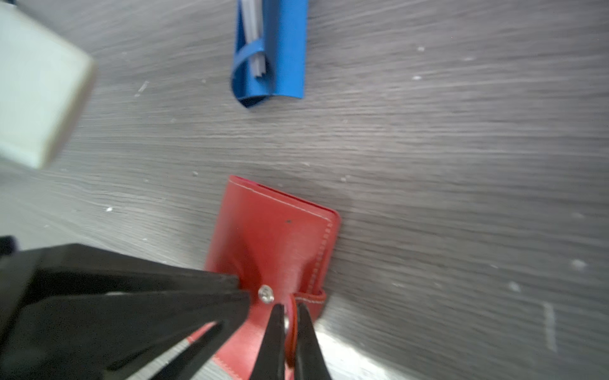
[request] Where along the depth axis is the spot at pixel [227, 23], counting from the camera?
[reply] 16.6 cm
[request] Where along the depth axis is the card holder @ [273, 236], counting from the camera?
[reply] 11.5 cm
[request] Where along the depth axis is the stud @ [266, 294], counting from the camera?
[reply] 11.3 cm
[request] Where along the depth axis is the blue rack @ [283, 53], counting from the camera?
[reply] 13.1 cm
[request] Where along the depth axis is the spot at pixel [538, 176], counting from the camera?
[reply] 8.8 cm
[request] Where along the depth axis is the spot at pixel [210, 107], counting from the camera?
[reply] 16.7 cm
